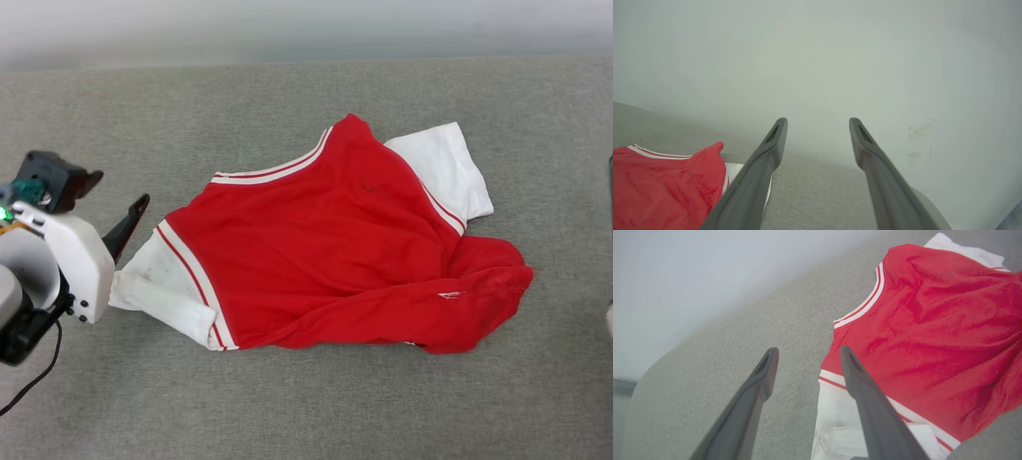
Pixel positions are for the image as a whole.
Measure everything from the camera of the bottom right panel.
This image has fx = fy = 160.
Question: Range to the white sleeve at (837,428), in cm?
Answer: 18.3 cm

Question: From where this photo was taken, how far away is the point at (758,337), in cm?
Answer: 27.8 cm

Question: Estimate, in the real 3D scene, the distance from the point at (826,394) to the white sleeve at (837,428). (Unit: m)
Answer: 0.041 m

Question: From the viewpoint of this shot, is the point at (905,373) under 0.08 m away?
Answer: nope

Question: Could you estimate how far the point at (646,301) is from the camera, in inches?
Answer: 14.8 in

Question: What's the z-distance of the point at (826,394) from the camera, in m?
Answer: 0.203 m

